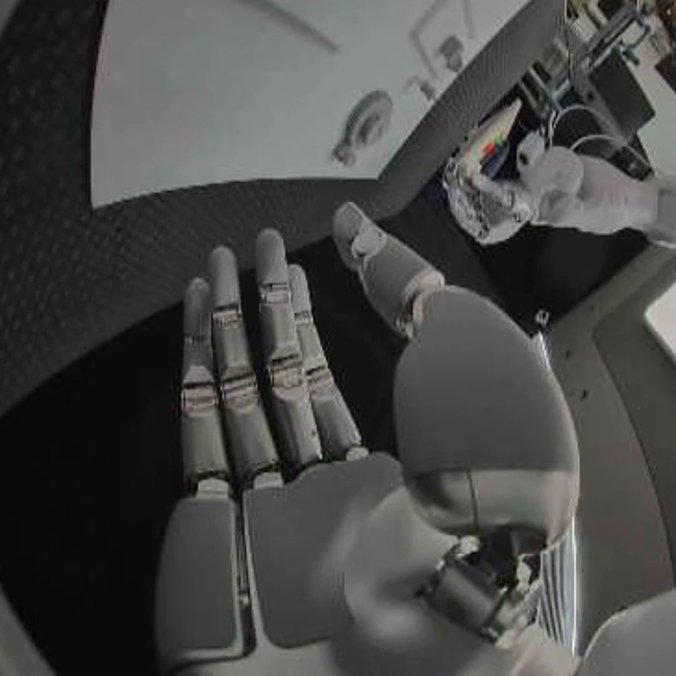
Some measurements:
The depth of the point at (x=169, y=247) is 0.18 m.
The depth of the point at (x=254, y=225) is 0.25 m.
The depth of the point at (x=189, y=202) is 0.17 m.
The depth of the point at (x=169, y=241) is 0.18 m.
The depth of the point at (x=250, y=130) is 0.15 m.
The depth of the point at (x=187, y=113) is 0.11 m.
